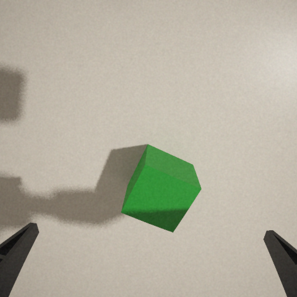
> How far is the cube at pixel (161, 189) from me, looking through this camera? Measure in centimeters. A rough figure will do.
About 11 centimeters
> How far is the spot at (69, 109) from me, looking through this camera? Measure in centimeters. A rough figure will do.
About 12 centimeters
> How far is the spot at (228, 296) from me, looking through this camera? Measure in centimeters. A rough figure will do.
About 17 centimeters
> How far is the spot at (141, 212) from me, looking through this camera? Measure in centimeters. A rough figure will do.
About 11 centimeters
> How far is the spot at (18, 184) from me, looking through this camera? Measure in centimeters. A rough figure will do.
About 14 centimeters
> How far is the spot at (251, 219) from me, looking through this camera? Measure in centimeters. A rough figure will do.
About 14 centimeters
